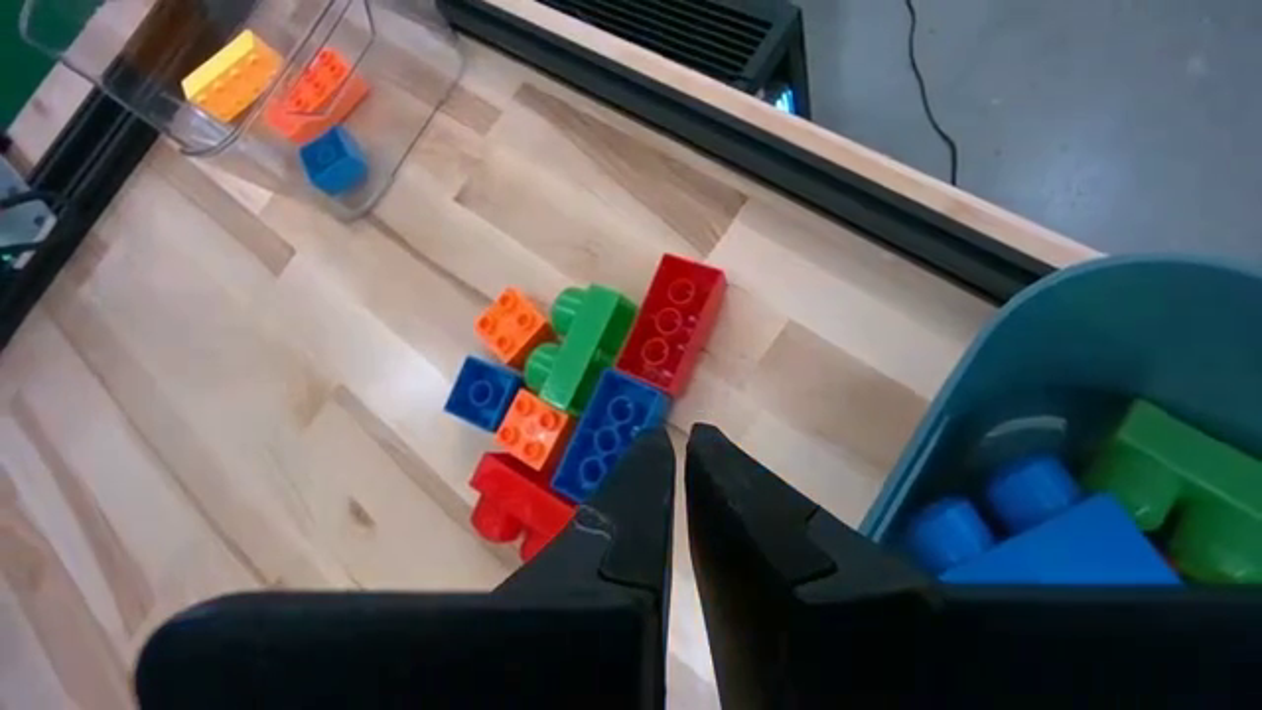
[request] For an arm entering from the right edge of the camera's view, which of the green block at pixel [594, 312] or the chunky blue block at pixel [336, 164] is first in line?
A: the green block
B: the chunky blue block
[reply] A
[request] If I'm facing the camera, should I look to my left or right of the chunky blue block at pixel [336, 164] to find the green block at pixel [594, 312]?
A: right
B: left
[reply] B
